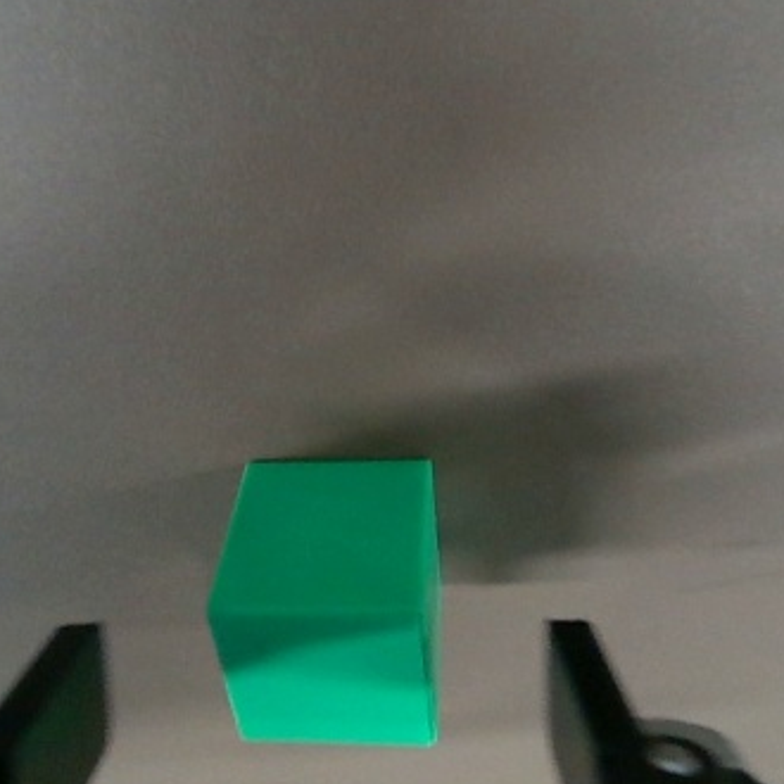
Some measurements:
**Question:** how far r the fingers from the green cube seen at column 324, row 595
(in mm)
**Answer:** roughly 20 mm

